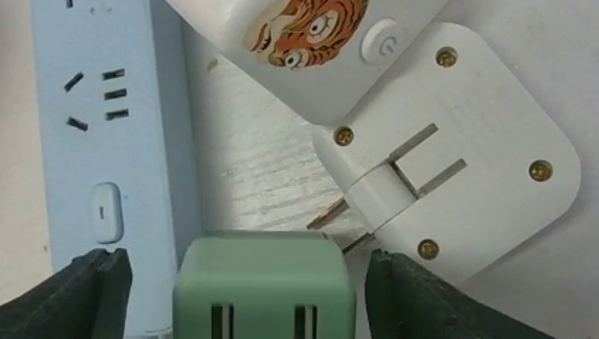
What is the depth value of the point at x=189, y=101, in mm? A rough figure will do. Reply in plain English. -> That's 211 millimetres.
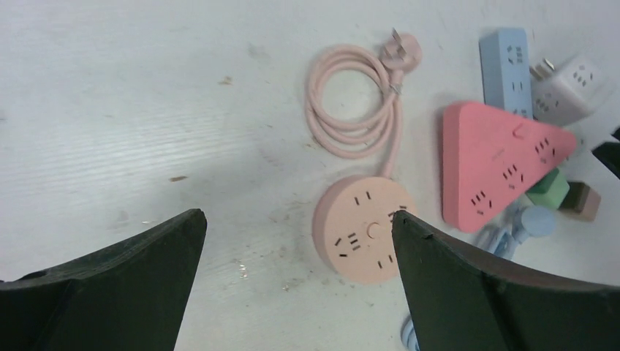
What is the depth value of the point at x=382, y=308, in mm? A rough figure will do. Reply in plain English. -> That's 334 millimetres.
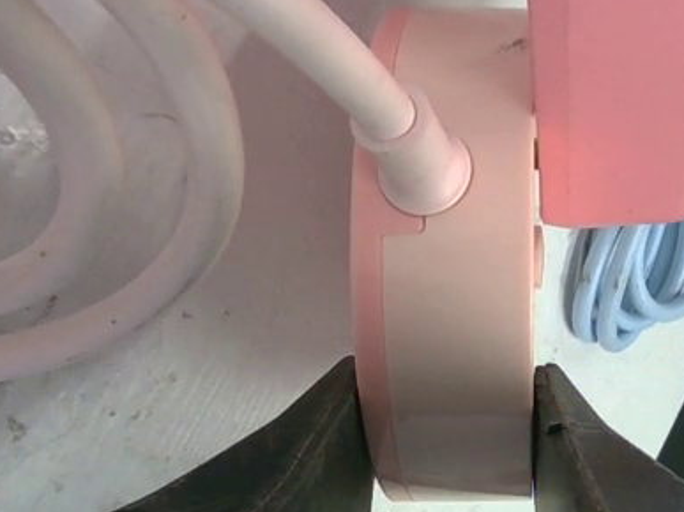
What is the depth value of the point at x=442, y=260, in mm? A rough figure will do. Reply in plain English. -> That's 117 millimetres.
